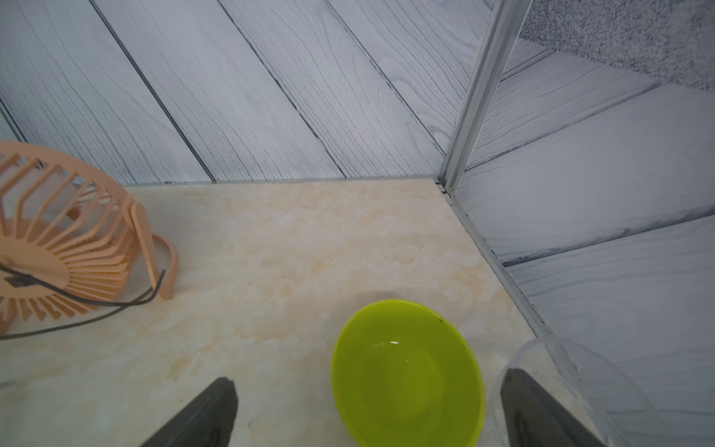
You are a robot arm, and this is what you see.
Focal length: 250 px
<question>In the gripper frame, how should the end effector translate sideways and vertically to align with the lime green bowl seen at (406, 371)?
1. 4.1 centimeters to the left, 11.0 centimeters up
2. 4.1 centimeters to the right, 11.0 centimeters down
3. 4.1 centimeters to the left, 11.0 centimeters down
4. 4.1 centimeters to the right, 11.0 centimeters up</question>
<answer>2.</answer>
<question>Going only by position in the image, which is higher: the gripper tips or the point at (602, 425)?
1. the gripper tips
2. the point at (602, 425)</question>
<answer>1.</answer>
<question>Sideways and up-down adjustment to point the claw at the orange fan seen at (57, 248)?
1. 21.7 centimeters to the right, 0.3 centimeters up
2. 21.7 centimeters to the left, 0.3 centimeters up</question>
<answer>2.</answer>
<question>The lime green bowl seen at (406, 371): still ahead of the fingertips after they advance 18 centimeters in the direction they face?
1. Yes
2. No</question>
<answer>2.</answer>
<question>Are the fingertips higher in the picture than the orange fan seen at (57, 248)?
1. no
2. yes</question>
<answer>1.</answer>
